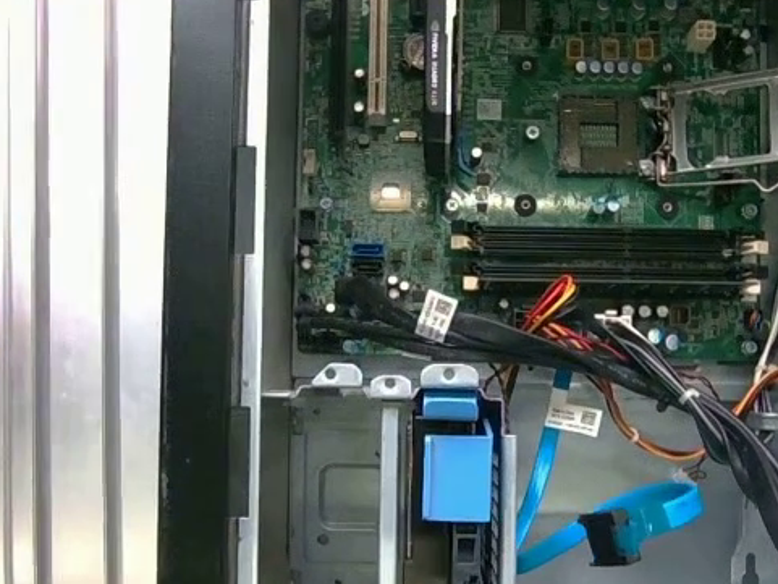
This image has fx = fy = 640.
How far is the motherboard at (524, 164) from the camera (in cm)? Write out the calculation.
Actual size ≈ 22.9 cm
Opposite edges: (301, 158), (744, 170)
Apparent size = √((744 - 301)² + (170 - 158)²) = 443 px
Distance = focal length · actual size / apparent size = 640 · 22.9 / 443 = 33.1 cm
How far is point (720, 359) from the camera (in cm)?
33.8
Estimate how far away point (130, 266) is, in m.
0.357
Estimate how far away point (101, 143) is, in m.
0.357
